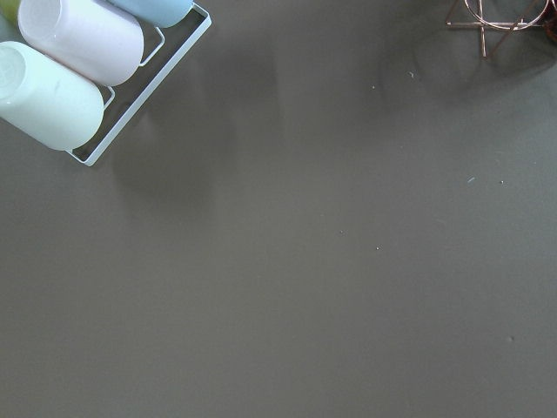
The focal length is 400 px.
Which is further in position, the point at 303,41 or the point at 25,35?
the point at 303,41

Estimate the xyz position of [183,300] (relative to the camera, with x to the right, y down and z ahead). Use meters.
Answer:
(-0.103, 0.096, 0.437)

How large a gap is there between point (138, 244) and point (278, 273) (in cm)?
15.8

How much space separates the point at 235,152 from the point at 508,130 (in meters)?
0.30

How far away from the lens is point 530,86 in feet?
1.49

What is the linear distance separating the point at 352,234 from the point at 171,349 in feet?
0.75

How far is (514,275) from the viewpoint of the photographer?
42.2 centimetres

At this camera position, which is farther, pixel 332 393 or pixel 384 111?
pixel 384 111

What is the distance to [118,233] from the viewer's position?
45.3 centimetres

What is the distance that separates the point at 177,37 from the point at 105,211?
22.4 cm

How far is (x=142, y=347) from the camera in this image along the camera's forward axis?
1.415ft

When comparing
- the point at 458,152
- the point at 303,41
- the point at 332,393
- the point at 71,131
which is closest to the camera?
the point at 71,131

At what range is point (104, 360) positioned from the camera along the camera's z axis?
43.1 cm

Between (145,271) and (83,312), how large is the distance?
8.1 centimetres

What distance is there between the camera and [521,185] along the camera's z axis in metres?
0.44

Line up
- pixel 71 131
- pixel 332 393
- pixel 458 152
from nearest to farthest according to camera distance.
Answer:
pixel 71 131, pixel 332 393, pixel 458 152

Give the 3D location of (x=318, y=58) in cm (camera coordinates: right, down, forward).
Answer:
(4.7, -17.8, 47.4)

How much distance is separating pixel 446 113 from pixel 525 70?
0.10m

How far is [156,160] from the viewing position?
46.5 cm

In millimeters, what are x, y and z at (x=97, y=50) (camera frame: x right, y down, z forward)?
(-160, -141, 355)

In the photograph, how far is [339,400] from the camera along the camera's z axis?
412 millimetres

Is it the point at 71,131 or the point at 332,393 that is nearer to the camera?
the point at 71,131

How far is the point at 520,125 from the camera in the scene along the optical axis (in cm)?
44.7
